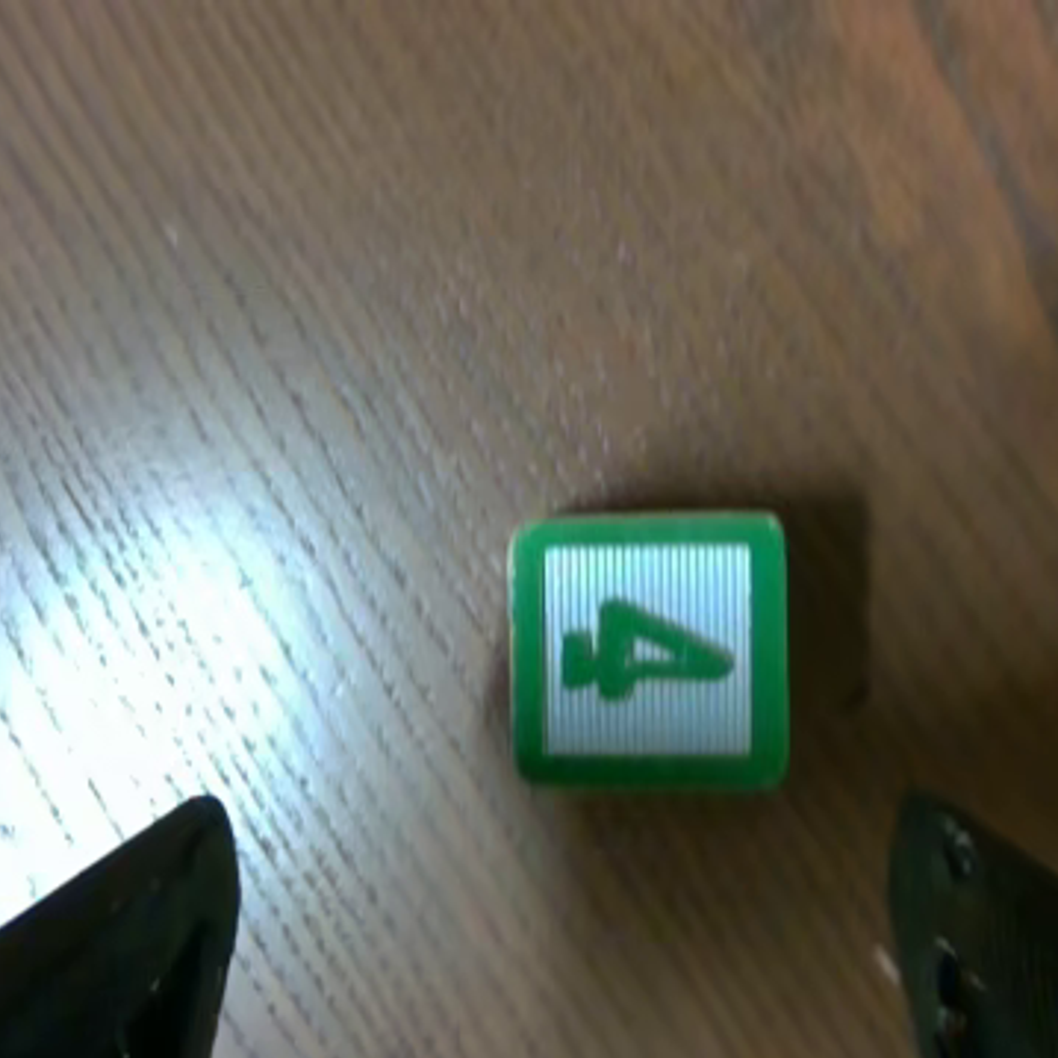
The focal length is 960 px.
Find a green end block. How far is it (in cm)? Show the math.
Location: (649, 593)
Opposite edges: (511, 651), (785, 651)
Size in pixels = 785 - 511 = 274 px
Actual size ≈ 3.0 cm
Distance = focal length * actual size / size in pixels = 960 * 3.0 / 274 = 10.5 cm
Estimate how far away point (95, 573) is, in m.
0.139
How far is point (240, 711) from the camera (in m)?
0.138
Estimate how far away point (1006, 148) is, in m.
0.128
